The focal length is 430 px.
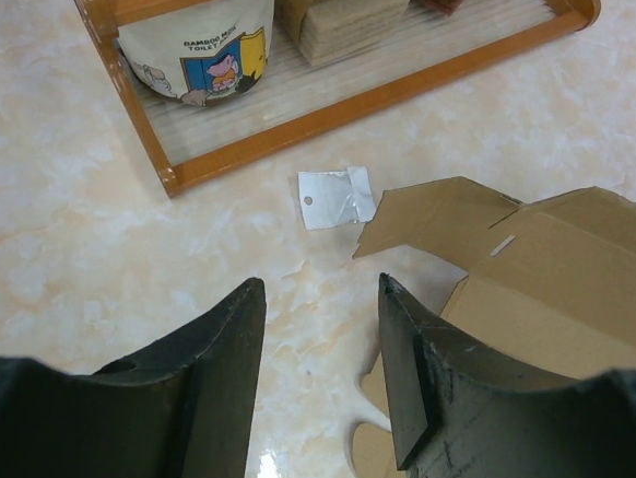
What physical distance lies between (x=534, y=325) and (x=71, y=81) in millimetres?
444

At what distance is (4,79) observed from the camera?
1.171 feet

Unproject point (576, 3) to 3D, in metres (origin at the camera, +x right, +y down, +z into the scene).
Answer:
(0.286, -0.260, 0.464)

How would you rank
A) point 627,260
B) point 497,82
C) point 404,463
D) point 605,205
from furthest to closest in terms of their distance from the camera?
point 497,82, point 627,260, point 605,205, point 404,463

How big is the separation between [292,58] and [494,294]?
0.924ft

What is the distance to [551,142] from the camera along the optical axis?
1.427 ft

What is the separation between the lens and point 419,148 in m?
0.406

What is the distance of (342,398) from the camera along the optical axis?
330 millimetres

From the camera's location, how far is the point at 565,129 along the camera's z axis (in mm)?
443

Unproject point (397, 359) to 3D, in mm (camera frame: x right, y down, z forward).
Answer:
(20, 31, 109)

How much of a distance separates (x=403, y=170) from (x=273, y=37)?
17.8 centimetres

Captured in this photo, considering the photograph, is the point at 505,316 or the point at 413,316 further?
the point at 505,316

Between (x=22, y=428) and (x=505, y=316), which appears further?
(x=505, y=316)

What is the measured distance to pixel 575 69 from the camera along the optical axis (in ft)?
1.541

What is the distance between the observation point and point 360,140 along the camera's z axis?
398 mm

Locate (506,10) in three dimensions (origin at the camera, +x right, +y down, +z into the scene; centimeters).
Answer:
(21.3, -25.8, 47.4)

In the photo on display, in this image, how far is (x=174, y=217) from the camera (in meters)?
0.348

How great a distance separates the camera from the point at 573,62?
18.57 inches

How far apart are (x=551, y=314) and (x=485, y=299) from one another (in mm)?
53

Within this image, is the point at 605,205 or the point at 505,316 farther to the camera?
the point at 505,316

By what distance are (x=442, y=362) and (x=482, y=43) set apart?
1.546ft

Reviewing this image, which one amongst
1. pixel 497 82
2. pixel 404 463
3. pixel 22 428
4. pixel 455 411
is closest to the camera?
pixel 22 428

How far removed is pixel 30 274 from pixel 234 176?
172 millimetres
